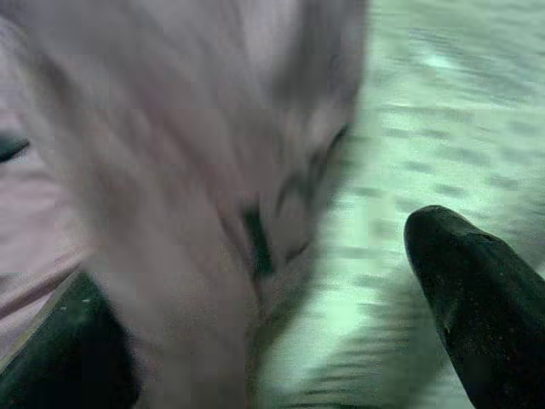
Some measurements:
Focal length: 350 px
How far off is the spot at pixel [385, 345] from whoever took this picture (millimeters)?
Approx. 118 mm.

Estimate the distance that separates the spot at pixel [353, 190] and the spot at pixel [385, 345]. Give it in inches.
Approx. 2.3 in.

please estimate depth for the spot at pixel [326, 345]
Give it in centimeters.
Approx. 11.8 cm.

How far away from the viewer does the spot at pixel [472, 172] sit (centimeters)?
Approx. 14.4 cm.

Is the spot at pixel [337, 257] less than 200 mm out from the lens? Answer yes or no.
Yes.

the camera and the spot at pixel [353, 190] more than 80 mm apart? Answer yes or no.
Yes.

